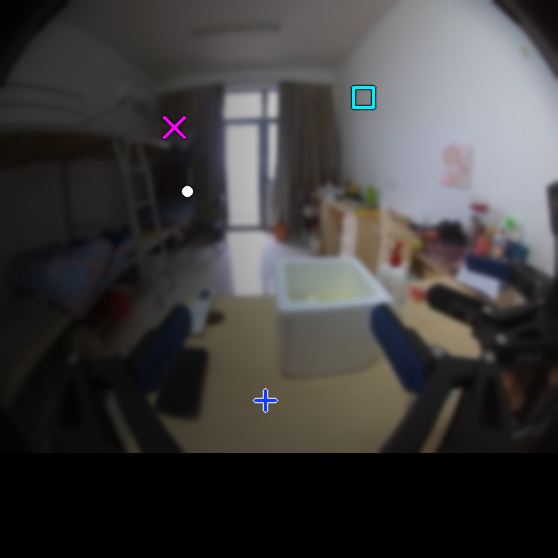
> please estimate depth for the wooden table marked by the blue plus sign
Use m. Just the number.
0.28
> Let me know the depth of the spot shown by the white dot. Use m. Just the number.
3.44
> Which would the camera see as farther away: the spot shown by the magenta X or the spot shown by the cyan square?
spot shown by the magenta X
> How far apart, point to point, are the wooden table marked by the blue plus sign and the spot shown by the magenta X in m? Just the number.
4.06
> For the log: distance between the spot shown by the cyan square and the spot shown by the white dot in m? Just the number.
3.19
